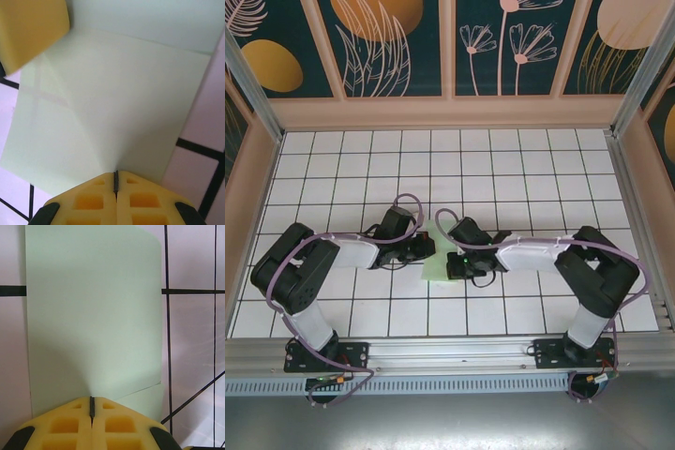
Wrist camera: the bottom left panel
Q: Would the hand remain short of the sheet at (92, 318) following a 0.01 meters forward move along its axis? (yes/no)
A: yes
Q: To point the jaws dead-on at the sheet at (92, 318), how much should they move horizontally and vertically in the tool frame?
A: right: 0.000 meters; up: 0.039 meters
